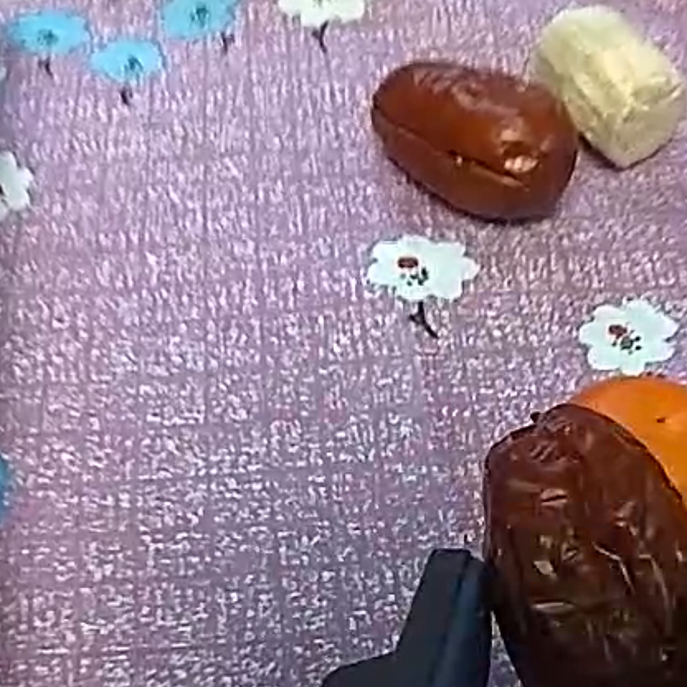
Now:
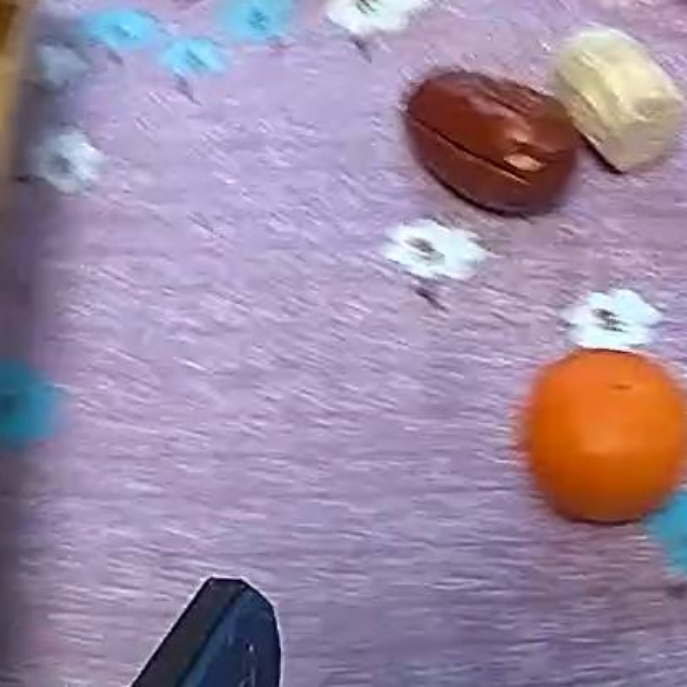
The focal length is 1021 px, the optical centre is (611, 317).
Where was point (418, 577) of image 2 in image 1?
hidden
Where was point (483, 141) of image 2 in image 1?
[470, 141]
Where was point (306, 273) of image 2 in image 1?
[279, 304]
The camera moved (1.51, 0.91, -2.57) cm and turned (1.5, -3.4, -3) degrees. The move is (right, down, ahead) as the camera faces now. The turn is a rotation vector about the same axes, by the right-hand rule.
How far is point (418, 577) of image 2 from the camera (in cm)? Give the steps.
Same point in image 1: hidden, so can't triangulate
Depth by eye ~ 18.2 cm
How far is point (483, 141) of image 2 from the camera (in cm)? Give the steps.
Same point in image 1: (470, 141)
Lens distortion: small
With the camera's turn undone = (470, 141) rotated by (-1.5, 3.4, 3) degrees = (540, 164)
Disparity in x = 540 - 483 = 57 px
Pixels from centre = 540 - 611 = -71 px
Depth = (focal length * move right - pixels from centre * move ahead) / disparity = (1021 * 1.51 - (-71) * (-2.57)) / 57 = (1541.71 - 182.47) / 57 = 1359.24 / 57 = 23.8 cm
